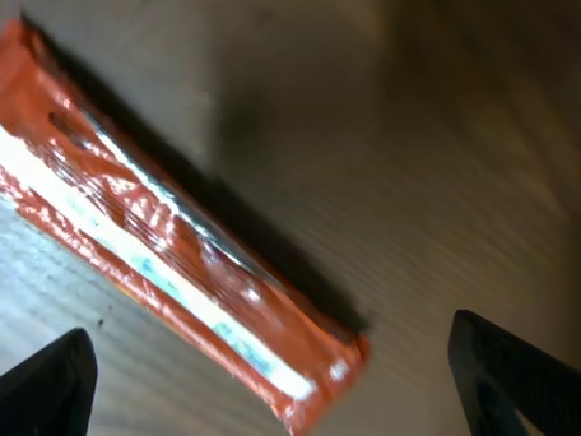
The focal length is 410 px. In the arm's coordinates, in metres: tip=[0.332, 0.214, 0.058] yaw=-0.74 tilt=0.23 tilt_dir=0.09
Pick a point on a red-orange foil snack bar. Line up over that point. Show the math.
Red-orange foil snack bar: at (18, 134)
Going straight down, the gripper lands at: (237, 270)
Offset right in the image ≈ -0.063 m
Offset up in the image ≈ 0.047 m
Image right, in the arm's axes = (cos(yaw), sin(yaw)) = (cos(-0.74), sin(-0.74)) = (0.738, -0.674)
Image up, in the arm's axes = (-sin(yaw), cos(yaw)) = (0.674, 0.738)
Move = offset right · image right + offset up · image up = -0.063 · (0.738, -0.674) + 0.047 · (0.674, 0.738) = (-0.015, 0.077) m
Goal = tip + move = (0.332, 0.214) + (-0.015, 0.077) = (0.317, 0.291) m
Length of the move = √((-0.015)² + 0.077²) = 0.078 m
Lined up before the move (within 0.02 m)? 0.078 ≥ 0.02, so no
